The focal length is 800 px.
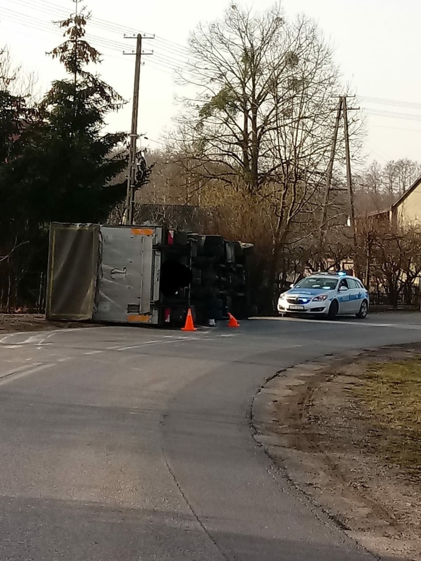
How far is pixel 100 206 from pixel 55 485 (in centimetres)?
2390

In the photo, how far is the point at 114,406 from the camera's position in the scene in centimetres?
961

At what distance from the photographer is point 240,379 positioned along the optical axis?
12406 mm

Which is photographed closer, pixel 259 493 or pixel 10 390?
pixel 259 493

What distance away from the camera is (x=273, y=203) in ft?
109

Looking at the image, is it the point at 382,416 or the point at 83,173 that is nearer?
the point at 382,416

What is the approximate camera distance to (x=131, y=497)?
19.6 ft

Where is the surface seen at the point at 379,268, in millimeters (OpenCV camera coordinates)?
(8260, -591, 39219)

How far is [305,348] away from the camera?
1725cm

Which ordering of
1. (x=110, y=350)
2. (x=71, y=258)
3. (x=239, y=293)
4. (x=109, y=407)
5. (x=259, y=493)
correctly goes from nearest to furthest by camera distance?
(x=259, y=493)
(x=109, y=407)
(x=110, y=350)
(x=71, y=258)
(x=239, y=293)

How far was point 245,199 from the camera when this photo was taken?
31.5m

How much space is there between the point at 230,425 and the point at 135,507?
10.7 ft

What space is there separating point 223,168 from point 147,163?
12.7ft

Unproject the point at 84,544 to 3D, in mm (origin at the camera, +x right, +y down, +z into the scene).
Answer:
(-778, 1628, 4953)

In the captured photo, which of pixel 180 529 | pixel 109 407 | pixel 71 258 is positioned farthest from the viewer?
pixel 71 258

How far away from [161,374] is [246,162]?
2667 centimetres

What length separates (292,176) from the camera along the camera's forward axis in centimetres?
3362

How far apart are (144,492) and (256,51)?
34374mm

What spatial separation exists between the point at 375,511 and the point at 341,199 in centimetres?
3650

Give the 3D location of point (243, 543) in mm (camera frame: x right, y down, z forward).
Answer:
(212, 1674, 5113)

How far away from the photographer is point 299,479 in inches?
269

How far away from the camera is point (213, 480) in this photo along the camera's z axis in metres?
6.59

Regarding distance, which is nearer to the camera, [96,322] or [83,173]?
[96,322]
